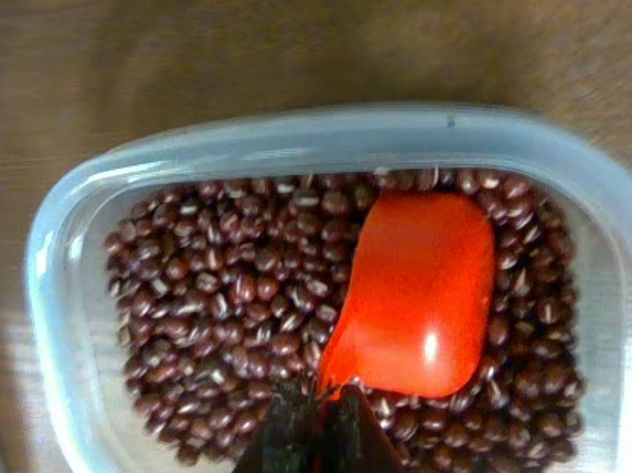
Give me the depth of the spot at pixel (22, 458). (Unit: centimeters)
about 27.7 cm
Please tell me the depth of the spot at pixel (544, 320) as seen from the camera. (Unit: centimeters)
about 12.2 cm
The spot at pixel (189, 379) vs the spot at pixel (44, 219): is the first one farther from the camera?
yep
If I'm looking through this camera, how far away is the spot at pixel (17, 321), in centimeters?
about 25.4 cm
